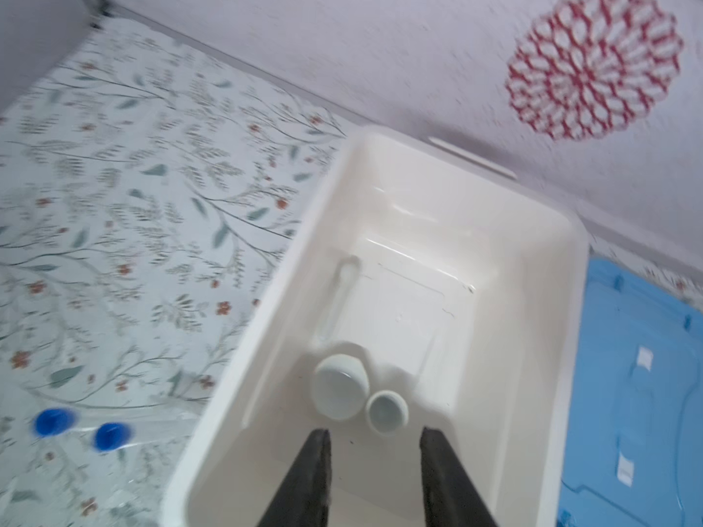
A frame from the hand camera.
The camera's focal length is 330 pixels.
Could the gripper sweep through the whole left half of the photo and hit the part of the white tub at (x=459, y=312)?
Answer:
no
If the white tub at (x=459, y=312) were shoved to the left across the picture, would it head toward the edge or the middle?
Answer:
the middle
